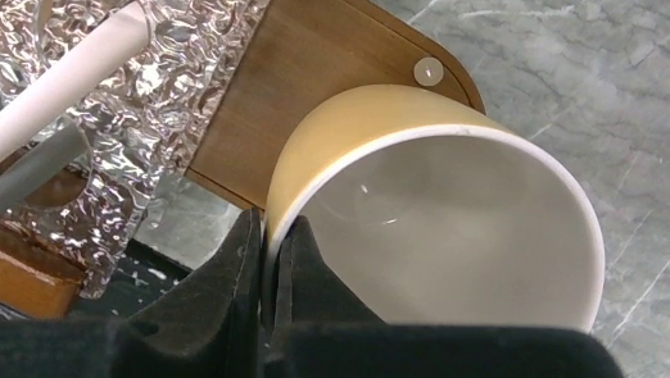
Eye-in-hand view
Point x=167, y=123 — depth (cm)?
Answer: 16.6 centimetres
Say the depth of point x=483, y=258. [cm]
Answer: 17.5 centimetres
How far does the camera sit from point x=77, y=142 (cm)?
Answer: 16.5 centimetres
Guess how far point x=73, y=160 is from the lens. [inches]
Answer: 6.4 inches
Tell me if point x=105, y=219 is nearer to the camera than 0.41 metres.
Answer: yes
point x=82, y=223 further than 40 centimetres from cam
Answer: no
